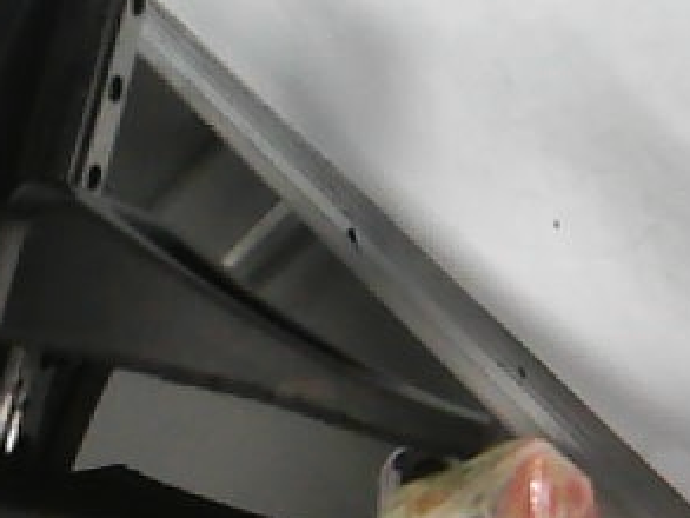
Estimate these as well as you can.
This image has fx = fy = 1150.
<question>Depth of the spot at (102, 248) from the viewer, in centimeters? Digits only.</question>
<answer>16.0</answer>
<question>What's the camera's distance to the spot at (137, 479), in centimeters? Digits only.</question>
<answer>17.6</answer>
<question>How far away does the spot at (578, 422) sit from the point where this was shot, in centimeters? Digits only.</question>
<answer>25.3</answer>
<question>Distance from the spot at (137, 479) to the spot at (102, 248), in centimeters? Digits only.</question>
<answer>3.8</answer>
